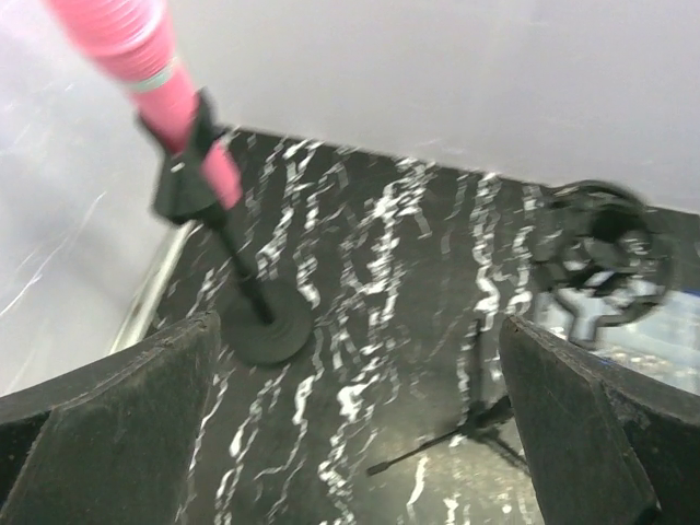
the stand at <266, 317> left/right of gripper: Left.
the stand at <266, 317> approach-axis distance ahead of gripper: 214 mm.
